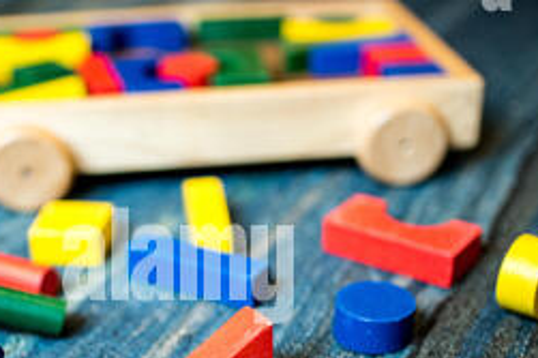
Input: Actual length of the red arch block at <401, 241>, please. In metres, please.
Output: It comes to about 0.066 m.
